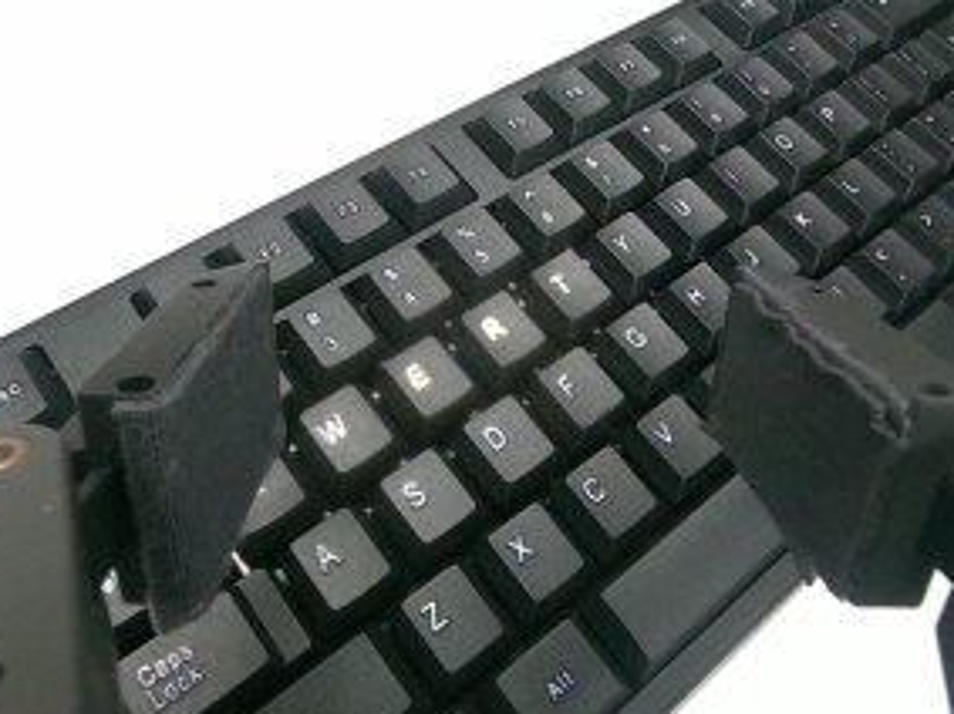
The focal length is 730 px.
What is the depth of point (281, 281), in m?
0.147
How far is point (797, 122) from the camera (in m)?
0.184
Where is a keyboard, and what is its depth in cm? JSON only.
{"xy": [888, 139], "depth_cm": 18.5}
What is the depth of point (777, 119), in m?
0.187
